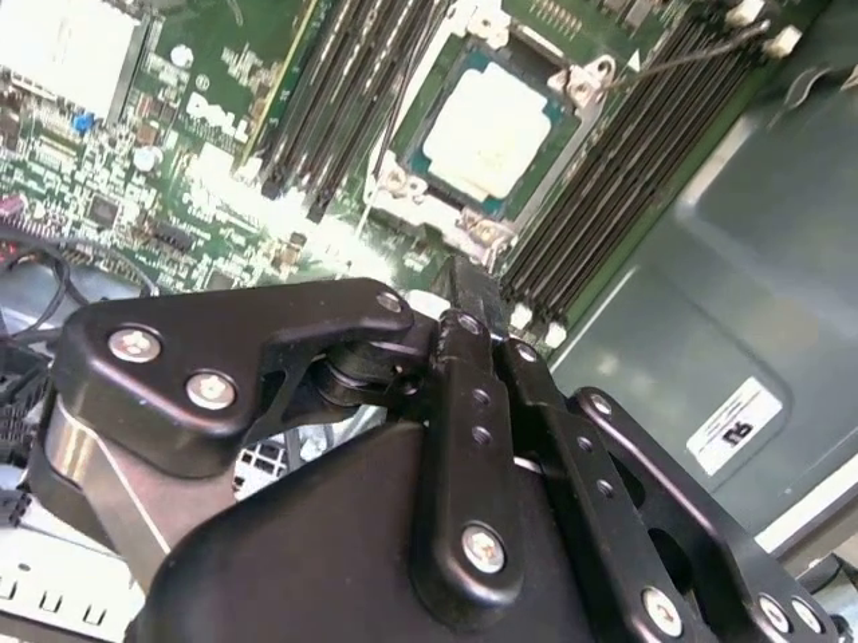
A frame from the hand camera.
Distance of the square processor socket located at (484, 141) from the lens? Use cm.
22.3 cm
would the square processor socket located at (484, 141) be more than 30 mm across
Yes
